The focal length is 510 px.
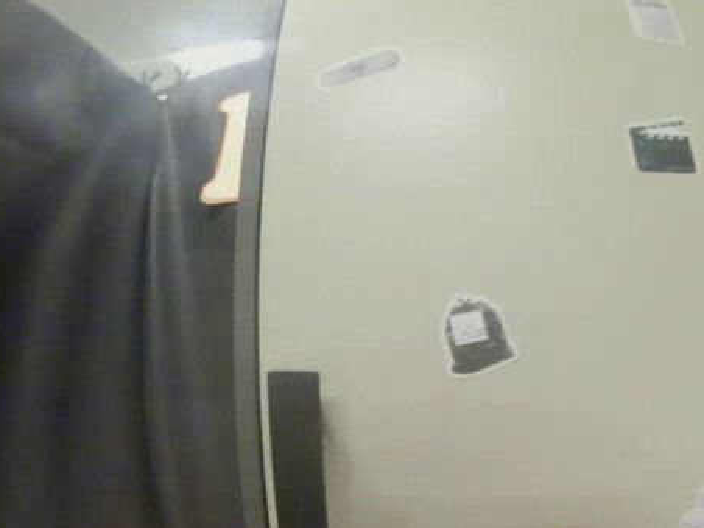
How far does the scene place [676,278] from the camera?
27.9 cm

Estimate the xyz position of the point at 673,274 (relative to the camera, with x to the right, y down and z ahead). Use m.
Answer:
(0.203, 0.001, 0.280)

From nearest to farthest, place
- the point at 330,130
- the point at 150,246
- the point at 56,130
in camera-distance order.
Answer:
1. the point at 330,130
2. the point at 56,130
3. the point at 150,246

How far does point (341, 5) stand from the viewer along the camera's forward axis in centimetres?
38.5

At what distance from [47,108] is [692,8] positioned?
97.6 cm

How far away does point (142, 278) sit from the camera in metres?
1.01

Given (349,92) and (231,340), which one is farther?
(231,340)

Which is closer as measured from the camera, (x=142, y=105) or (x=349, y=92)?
(x=349, y=92)

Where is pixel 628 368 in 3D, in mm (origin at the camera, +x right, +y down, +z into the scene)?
(170, 69, 275)

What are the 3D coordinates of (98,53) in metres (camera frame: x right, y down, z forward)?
(-0.550, -0.538, 0.914)

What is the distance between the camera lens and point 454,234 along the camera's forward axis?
320 millimetres

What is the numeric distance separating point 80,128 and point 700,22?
1000 mm

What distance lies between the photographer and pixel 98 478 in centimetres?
78.1

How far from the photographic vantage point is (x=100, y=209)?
93.1cm

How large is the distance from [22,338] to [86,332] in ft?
0.48

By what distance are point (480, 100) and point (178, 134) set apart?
3.107ft

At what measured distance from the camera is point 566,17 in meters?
0.34

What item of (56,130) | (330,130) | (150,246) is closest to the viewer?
(330,130)

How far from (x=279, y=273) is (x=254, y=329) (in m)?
0.05

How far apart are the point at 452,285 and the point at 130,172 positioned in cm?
92.7

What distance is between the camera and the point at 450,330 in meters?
0.31

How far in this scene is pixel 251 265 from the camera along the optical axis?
347 millimetres
